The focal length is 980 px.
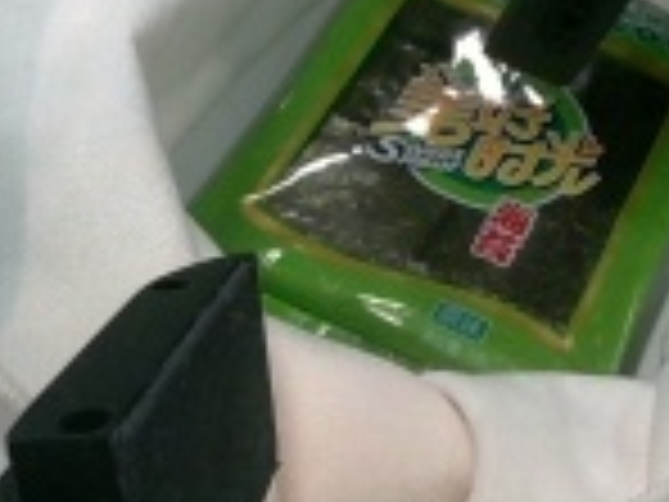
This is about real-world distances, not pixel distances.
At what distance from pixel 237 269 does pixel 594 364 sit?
128mm

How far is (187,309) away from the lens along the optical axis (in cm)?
9.6

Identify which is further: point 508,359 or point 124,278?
point 508,359

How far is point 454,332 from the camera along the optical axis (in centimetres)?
21.7

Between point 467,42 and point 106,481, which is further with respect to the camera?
point 467,42

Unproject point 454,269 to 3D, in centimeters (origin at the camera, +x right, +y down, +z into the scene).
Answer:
(2.9, 0.4, 22.8)

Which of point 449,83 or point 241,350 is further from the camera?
point 449,83

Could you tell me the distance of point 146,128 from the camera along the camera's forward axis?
0.557ft

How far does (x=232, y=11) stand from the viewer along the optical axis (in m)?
0.224

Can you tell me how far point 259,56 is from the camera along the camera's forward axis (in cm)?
25.1

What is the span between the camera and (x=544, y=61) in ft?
0.775

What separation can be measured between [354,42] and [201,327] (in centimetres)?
18.4

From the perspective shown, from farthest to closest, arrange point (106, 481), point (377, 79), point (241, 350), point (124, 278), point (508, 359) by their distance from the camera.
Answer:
point (377, 79)
point (508, 359)
point (124, 278)
point (241, 350)
point (106, 481)

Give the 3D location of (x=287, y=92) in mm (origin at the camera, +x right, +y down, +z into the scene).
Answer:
(-11, -39, 257)

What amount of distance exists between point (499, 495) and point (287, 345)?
48mm

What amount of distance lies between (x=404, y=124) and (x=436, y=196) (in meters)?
0.024

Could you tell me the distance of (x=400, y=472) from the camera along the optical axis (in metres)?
0.173

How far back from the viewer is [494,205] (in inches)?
9.43

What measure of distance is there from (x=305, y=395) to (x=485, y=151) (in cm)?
9.9

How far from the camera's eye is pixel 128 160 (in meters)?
0.165

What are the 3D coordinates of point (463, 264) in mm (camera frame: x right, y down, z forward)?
(31, 3, 229)

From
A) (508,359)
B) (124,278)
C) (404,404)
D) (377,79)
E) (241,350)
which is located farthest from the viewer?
(377,79)

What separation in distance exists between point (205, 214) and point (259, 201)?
0.043 ft
